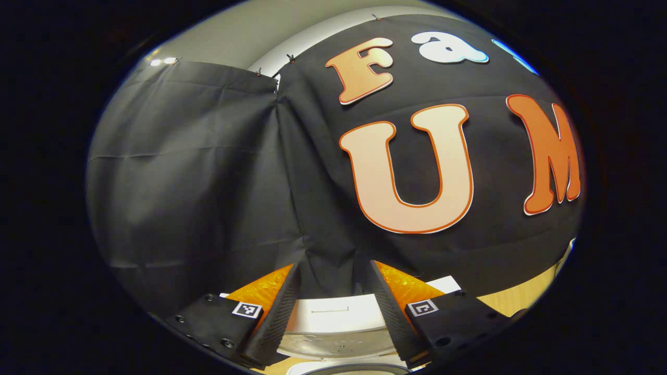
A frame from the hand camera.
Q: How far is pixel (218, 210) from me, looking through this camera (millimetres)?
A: approximately 439 millimetres
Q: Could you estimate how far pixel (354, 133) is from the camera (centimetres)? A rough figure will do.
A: approximately 48 centimetres
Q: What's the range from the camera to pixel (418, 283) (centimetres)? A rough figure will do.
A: approximately 9 centimetres
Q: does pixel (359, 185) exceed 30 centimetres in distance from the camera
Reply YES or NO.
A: YES
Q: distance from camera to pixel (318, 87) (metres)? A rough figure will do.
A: approximately 0.61 metres
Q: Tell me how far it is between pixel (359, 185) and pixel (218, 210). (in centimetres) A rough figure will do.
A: approximately 46 centimetres
